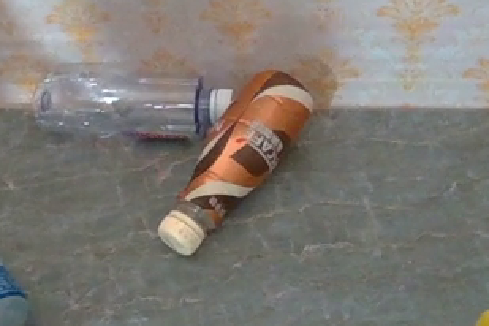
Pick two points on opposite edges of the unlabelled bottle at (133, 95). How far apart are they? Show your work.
Actual size ≈ 5.4 cm
Endpoints: (132, 135), (134, 74)
Apparent size = sqrt((134 - 132)^2 + (135 - 74)^2) = 61 px
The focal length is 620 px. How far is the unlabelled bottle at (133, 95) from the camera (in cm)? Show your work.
Depth = focal length * actual size / apparent size = 620 * 5.4 / 61 = 54.9 cm
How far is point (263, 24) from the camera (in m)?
0.521
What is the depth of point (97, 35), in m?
0.564
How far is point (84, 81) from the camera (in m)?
0.570
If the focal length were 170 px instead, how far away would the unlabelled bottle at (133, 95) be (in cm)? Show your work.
Depth = focal length * actual size / apparent size = 170 * 5.4 / 61 = 15.0 cm
